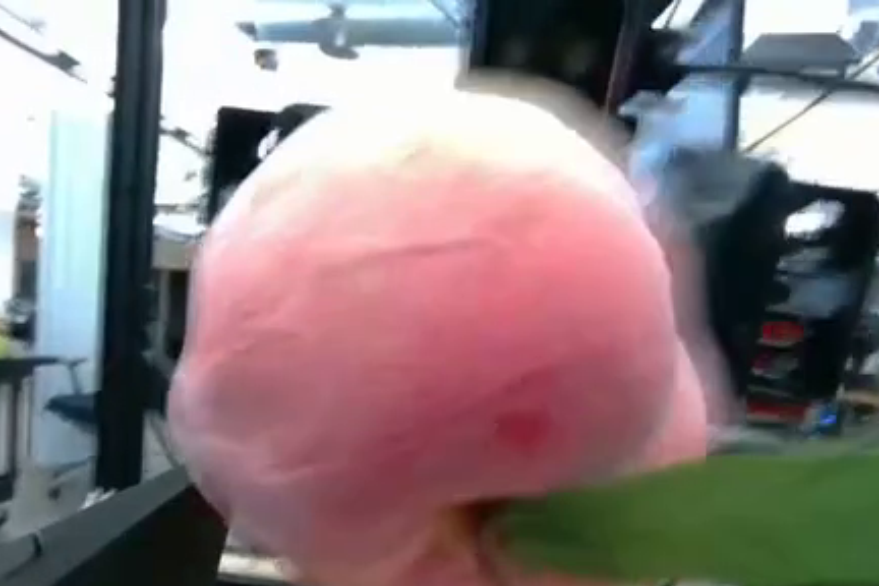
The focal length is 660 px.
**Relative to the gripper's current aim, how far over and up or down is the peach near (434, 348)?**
Move 0.3 in left and 1.3 in up.

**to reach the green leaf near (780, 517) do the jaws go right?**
yes

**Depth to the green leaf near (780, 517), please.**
The camera is 2.9 in from the green leaf near (780, 517).

